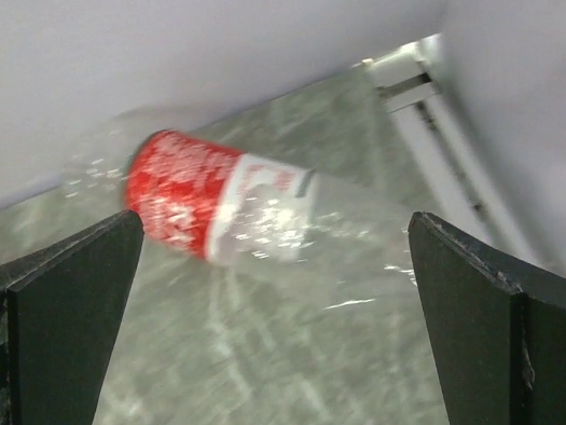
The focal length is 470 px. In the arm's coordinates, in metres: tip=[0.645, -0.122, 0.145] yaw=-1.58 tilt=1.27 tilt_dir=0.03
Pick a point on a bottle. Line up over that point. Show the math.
Bottle: at (279, 222)
Spot straight below the gripper: (308, 283)
Offset right in the picture: about -0.010 m
Offset up in the picture: about 0.022 m
Picture right, in the arm's axes = (cos(yaw), sin(yaw)) = (cos(-1.58), sin(-1.58)) = (-0.009, -1.000)
Picture up, in the arm's axes = (-sin(yaw), cos(yaw)) = (1.000, -0.009)
Move = offset right * picture right + offset up * picture up = -0.010 * (-0.009, -1.000) + 0.022 * (1.000, -0.009) = (0.022, 0.010) m
Target = tip + move = (0.645, -0.122) + (0.022, 0.010) = (0.667, -0.112) m
Length of the move = sqrt(0.022^2 + 0.010^2) = 0.024 m
Lined up to begin with (within 0.02 m)? 0.024 >= 0.02, so no
